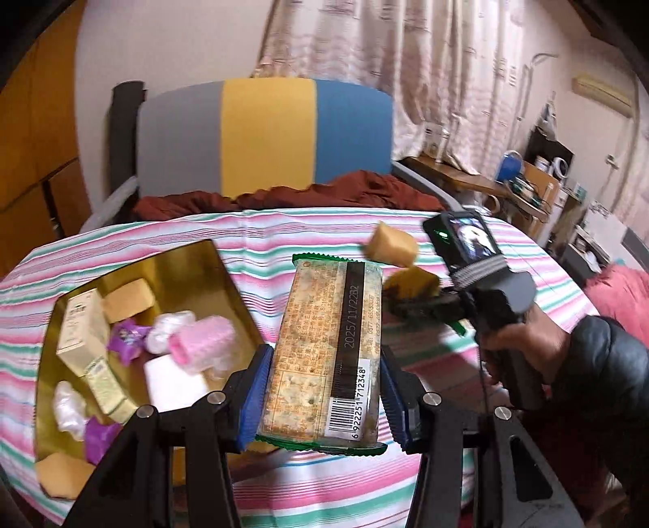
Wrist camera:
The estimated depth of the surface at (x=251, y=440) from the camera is 2.8 inches.
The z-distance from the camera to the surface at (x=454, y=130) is 41.6 inches.
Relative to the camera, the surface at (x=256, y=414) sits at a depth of 3.2 inches.
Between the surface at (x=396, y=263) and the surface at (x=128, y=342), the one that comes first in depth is the surface at (x=128, y=342).
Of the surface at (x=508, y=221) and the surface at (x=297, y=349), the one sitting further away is the surface at (x=508, y=221).
